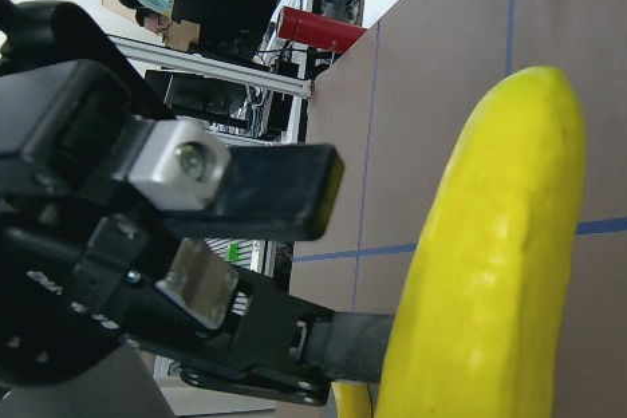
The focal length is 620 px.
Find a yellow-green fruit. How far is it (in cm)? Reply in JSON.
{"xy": [466, 395], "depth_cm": 12.4}
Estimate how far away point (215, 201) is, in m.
0.159
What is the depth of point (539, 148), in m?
0.142
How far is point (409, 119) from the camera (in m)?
0.880
